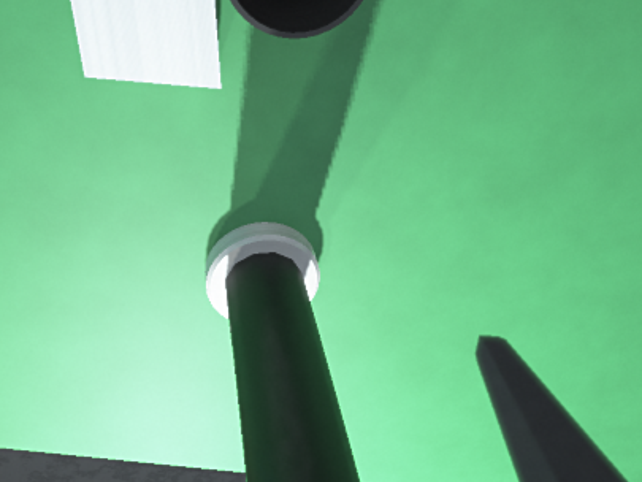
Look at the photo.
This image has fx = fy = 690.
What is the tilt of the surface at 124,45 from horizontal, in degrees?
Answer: 24
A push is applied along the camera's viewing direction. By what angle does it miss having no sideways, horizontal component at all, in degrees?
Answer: 37
